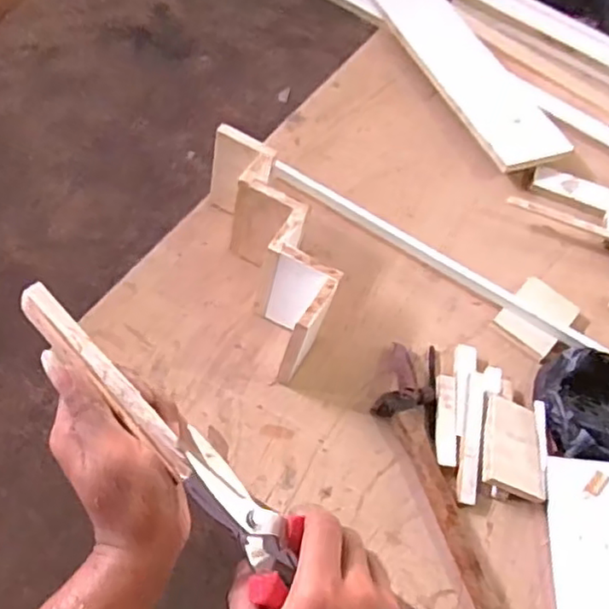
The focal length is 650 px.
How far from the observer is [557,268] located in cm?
106.3

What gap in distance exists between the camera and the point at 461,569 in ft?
2.540

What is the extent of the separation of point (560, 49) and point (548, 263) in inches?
20.93

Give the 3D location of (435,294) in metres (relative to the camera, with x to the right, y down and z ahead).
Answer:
(0.199, -0.011, 1.016)

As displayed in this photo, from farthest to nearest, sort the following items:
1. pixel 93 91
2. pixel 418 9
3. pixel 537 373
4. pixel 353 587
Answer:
pixel 93 91 > pixel 418 9 > pixel 537 373 > pixel 353 587

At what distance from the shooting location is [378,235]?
1.035m

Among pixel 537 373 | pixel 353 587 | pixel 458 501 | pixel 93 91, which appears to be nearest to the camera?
pixel 353 587

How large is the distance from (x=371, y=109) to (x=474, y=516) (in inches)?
28.97

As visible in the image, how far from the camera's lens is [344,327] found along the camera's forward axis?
3.111 ft

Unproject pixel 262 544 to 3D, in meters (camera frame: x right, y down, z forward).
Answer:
(-0.025, 0.142, 0.368)

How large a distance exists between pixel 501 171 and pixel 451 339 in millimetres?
333

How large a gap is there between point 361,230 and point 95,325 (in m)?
0.427

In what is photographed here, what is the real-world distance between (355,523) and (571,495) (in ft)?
0.961

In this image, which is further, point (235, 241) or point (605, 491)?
point (235, 241)

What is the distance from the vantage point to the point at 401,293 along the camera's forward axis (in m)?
1.007

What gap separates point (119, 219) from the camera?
1840 millimetres

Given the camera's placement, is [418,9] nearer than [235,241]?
No

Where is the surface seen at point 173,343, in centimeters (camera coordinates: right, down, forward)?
(-18.1, 5.5, 88.1)

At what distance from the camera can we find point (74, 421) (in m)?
0.355

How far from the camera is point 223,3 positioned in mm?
2321

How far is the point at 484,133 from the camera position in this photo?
3.895ft

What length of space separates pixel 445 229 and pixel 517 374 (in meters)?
0.273

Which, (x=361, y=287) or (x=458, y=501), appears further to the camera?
(x=361, y=287)
